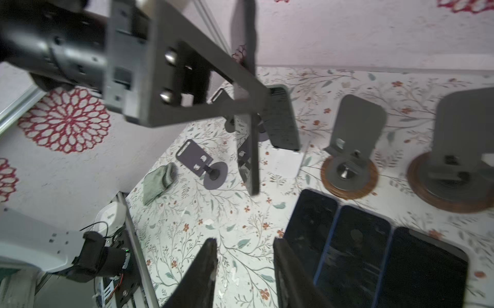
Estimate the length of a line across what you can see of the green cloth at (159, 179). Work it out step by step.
True span ≈ 13.7 cm
Edge pixels: (142, 193), (176, 168)
Span in pixels = √((176 - 142)² + (193 - 168)²) = 42 px
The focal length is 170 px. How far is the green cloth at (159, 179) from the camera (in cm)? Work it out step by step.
Depth = focal length × true span / span in pixels = 170 × 13.7 / 42 = 55.5 cm
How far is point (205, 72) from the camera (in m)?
0.140
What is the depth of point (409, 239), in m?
0.240
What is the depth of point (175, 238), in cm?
44.6
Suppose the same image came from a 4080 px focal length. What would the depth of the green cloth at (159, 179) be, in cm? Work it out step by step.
Depth = focal length × true span / span in pixels = 4080 × 13.7 / 42 = 1330.9 cm
